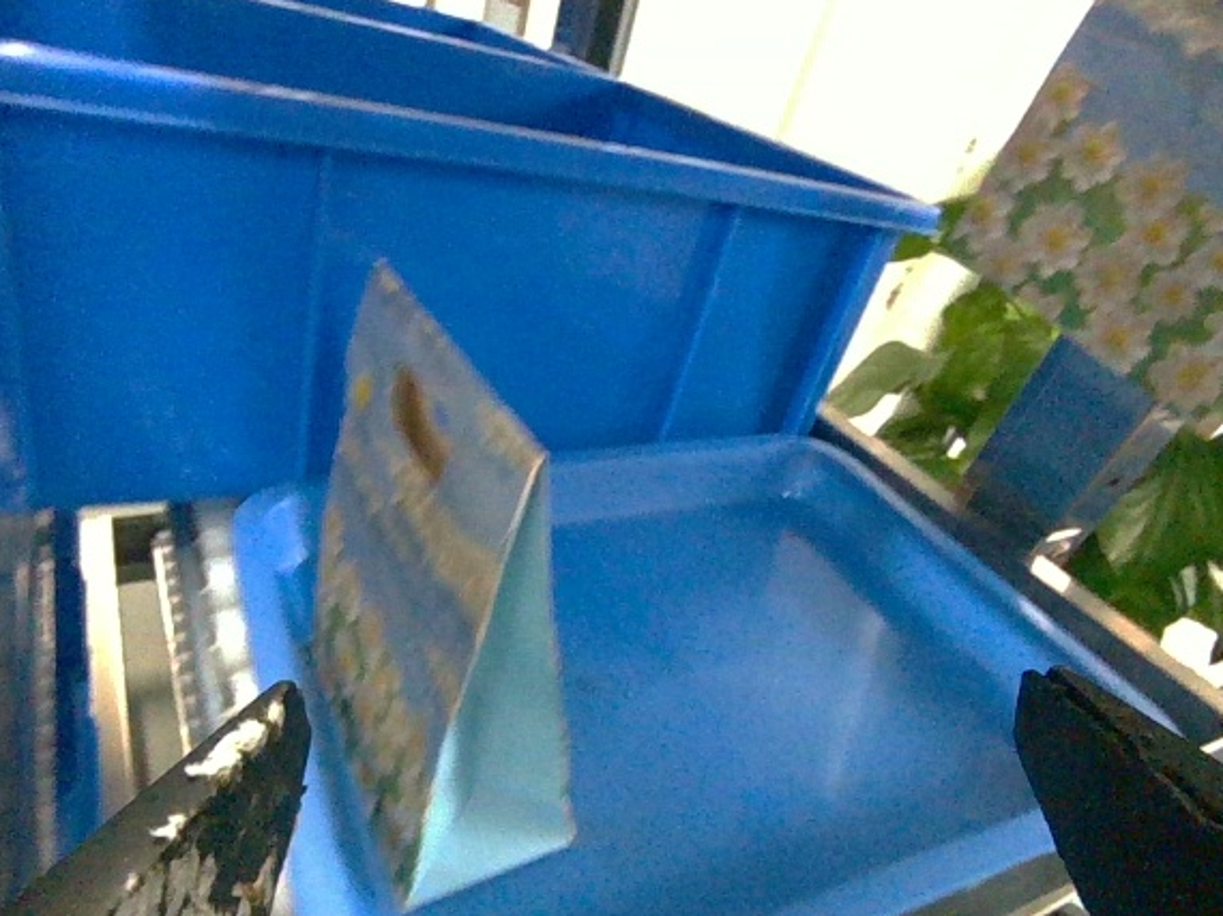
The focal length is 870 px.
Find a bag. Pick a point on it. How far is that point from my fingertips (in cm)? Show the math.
Where the fingertips would meet: at (673, 711), depth: about 10.0 cm
Bag: at (436, 644), depth: about 22.8 cm
Forward = object depth - fingertip depth = 22.8 - 10.0 = 12.8 cm
Right of the fingertips: about -5.1 cm
Down from the fingertips: about 1.1 cm
Total distance = sqrt(forward^2 + right^2 + down^2) = sqrt(12.8^2 + (-5.1)^2 + 1.1^2) = 13.8 cm
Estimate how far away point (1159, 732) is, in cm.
8.5
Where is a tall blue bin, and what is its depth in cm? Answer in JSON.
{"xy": [155, 181], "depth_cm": 29.2}
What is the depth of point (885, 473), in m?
0.530
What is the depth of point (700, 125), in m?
0.568
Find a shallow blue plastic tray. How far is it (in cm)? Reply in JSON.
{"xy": [794, 663], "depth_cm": 40.2}
